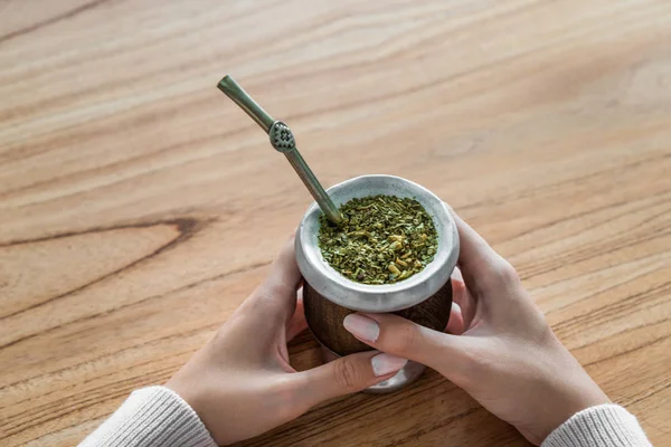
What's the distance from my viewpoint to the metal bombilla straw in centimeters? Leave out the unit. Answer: 56.0
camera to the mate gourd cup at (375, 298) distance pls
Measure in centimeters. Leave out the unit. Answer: 55.9
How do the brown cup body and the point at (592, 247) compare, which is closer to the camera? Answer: brown cup body
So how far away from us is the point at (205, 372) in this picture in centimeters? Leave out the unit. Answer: 61.0
